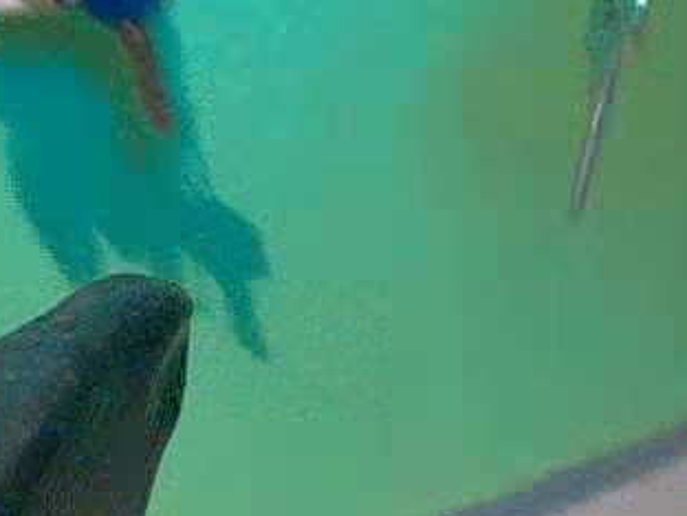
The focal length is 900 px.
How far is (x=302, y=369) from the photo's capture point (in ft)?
0.97

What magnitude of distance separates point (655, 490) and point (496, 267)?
0.16 m

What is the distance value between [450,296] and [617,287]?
0.07 m

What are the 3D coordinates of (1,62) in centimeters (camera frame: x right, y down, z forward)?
(-8.6, -4.9, 23.0)

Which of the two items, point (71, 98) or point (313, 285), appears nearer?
point (71, 98)

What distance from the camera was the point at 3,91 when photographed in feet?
0.76

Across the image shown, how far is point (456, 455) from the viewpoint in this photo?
0.34 m

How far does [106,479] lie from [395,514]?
27.4 cm

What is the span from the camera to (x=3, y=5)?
205 millimetres

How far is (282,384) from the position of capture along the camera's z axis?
0.30m

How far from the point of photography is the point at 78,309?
0.09 meters

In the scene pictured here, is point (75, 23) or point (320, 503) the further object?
point (320, 503)

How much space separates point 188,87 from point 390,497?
0.17 metres

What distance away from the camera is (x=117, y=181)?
0.25 metres

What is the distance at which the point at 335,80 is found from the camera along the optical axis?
263 mm

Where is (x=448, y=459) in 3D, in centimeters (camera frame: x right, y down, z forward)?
(4.0, 7.6, 33.6)

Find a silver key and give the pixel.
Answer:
[595, 117]

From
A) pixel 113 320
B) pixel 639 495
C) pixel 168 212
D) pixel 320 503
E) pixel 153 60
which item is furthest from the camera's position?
pixel 639 495
